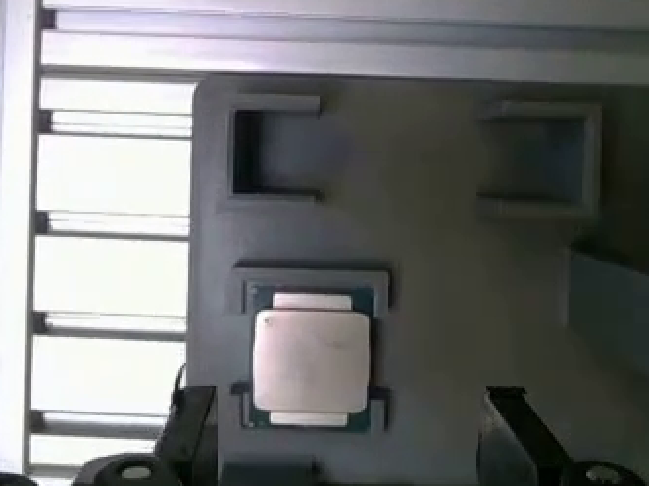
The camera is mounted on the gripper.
1. How much is the width of the small square silvery cpu?
A. 42 mm
B. 28 mm
A.
2. How much distance separates the camera from the small square silvery cpu?
A. 282 mm
B. 447 mm
A.
